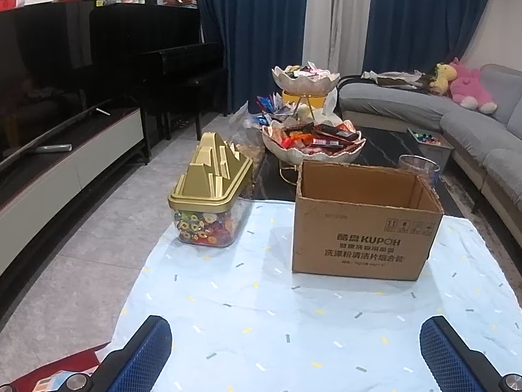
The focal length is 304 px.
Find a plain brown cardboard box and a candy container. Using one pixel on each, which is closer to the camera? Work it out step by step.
Plain brown cardboard box: at (363, 225), depth ≈ 45.1 cm
Candy container: at (207, 212), depth ≈ 52.2 cm
Depths: 45.1 < 52.2
Answer: plain brown cardboard box
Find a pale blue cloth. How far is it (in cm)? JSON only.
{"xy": [300, 341], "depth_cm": 41.5}
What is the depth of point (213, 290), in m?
0.482
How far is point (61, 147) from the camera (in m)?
1.035
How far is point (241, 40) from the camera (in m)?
2.341
